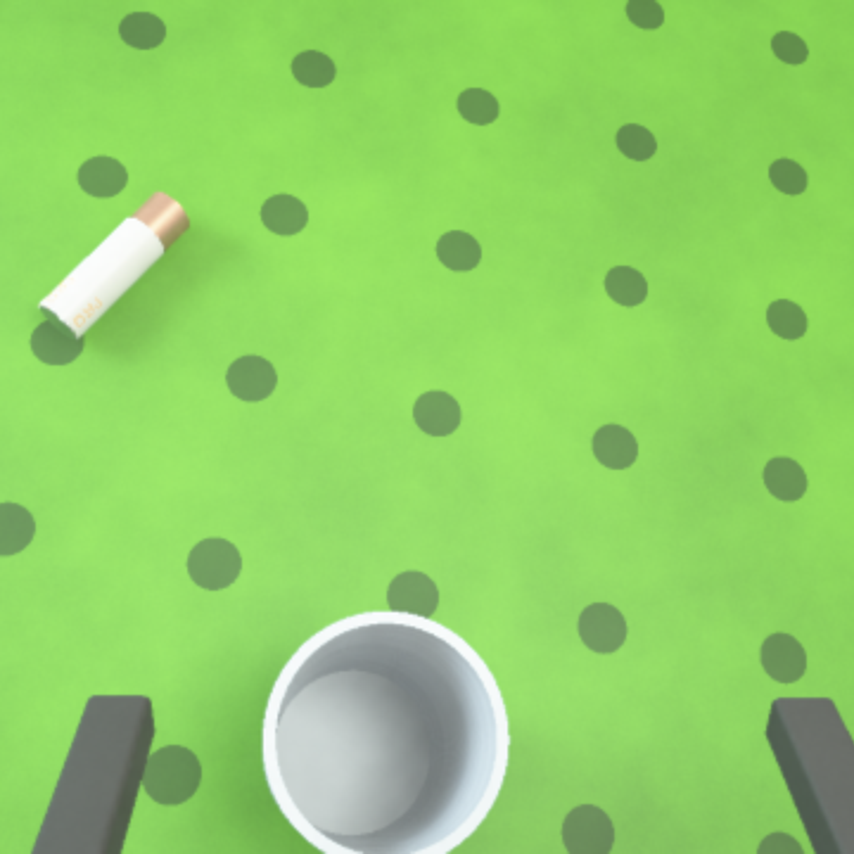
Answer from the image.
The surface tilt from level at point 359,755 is 0 degrees.
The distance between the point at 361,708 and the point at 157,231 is 15.0 cm.
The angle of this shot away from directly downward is 22 degrees.
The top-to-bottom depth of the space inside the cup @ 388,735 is 6.3 cm.
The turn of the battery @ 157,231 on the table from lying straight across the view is 54 degrees.
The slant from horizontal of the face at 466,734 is 87 degrees.
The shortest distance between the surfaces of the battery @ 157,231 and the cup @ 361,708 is 11.6 cm.
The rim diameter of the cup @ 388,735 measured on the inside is 4.8 cm.
